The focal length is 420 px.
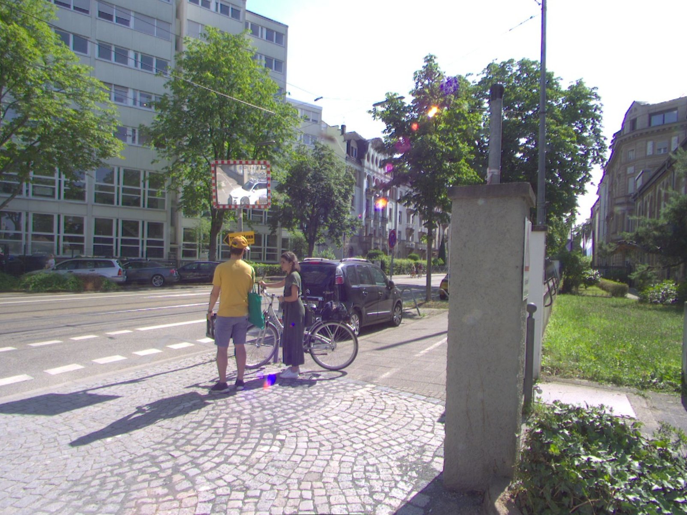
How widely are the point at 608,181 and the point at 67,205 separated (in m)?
72.5

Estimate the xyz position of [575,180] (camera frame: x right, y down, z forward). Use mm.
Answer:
(14446, -4640, 27175)

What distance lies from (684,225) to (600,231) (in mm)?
67120

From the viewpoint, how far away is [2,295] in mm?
14867

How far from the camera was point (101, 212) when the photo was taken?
29964mm

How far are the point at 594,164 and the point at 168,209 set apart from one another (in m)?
31.8

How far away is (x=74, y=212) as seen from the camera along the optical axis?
28.9 m

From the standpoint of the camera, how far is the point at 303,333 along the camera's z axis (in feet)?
18.7

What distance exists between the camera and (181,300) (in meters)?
15.0

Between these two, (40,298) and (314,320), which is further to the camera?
(40,298)

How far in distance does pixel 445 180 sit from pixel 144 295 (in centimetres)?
1253

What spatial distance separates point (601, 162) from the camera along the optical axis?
31767 mm

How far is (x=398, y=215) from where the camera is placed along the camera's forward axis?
251 feet

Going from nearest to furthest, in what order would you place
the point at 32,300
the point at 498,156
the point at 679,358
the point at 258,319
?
the point at 498,156 → the point at 258,319 → the point at 679,358 → the point at 32,300

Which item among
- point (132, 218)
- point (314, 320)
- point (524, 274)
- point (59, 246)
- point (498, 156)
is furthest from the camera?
point (132, 218)

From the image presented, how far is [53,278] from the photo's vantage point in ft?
57.0

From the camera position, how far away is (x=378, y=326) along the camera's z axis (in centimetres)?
1107

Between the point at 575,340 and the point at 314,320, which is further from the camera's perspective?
the point at 575,340

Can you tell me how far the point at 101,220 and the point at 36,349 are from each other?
103ft

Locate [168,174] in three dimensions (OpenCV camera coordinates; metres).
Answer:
(-12.09, -5.54, 28.64)

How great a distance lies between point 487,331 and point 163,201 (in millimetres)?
29455

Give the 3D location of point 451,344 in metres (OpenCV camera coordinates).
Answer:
(2.11, 1.63, 8.32)
